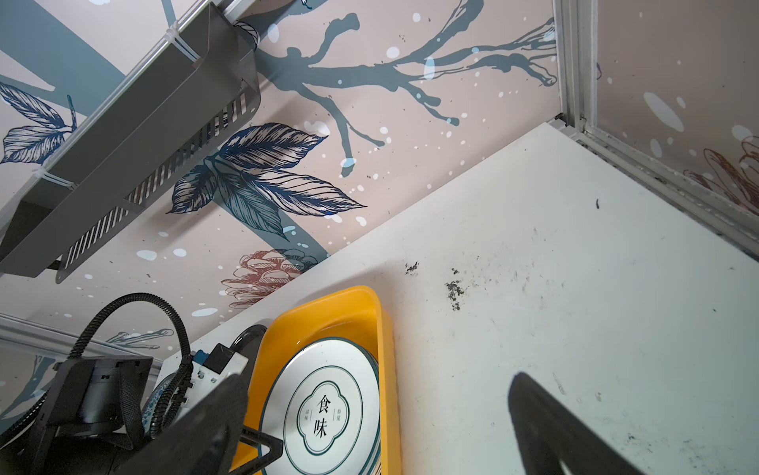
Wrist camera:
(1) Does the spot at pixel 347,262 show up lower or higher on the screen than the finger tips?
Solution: Higher.
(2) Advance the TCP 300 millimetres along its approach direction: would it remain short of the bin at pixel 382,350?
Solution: nope
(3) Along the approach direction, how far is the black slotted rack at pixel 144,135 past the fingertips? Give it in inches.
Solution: Approximately 8.3 inches.
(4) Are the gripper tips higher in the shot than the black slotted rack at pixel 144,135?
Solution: Nope.
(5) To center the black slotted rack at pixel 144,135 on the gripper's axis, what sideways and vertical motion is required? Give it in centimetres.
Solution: 23.4 centimetres to the left, then 5.2 centimetres up.
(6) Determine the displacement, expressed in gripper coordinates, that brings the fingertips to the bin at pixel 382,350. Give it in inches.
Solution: 0.2 inches to the right, then 7.4 inches down, then 7.1 inches forward.
